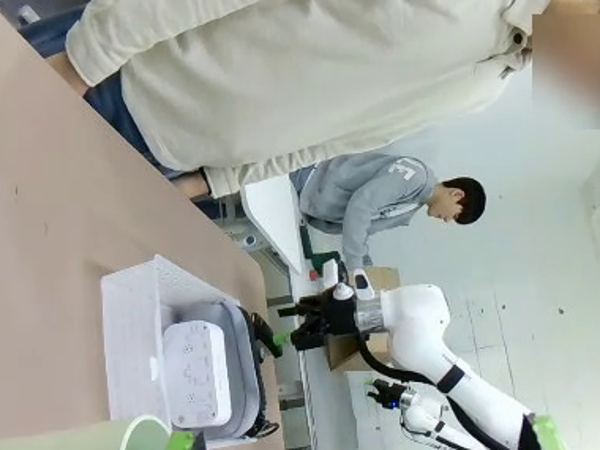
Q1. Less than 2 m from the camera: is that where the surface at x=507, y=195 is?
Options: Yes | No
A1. No

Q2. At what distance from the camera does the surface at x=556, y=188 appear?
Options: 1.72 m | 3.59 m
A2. 3.59 m

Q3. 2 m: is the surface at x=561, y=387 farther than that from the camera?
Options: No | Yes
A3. Yes

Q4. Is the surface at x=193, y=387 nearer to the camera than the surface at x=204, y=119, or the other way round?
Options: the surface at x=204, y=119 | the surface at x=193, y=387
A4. the surface at x=193, y=387

